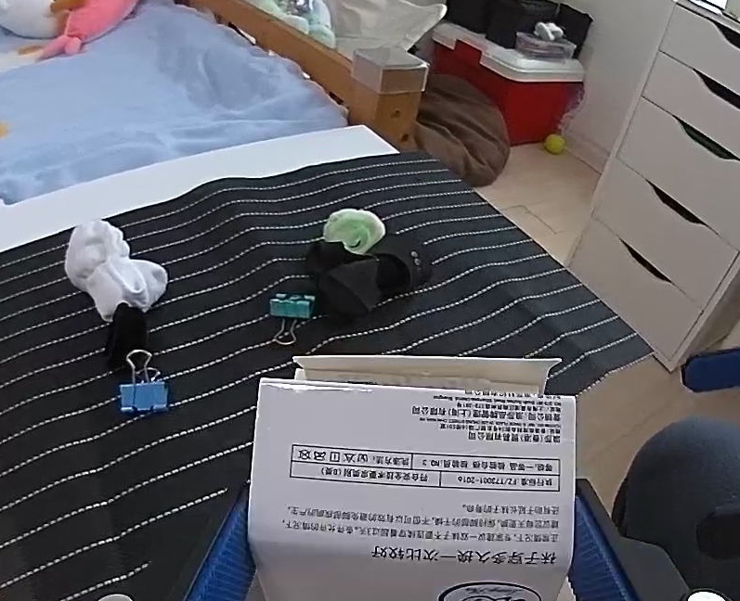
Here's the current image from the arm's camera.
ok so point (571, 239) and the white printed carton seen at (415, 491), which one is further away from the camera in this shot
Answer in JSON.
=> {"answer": "point (571, 239)"}
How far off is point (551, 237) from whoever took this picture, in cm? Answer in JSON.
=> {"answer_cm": 139.1}
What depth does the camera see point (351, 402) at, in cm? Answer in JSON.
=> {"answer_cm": 11.2}
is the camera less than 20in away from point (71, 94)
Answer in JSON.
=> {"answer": false}
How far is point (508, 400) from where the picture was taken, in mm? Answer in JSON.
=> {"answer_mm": 110}
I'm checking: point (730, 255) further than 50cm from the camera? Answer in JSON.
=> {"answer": true}
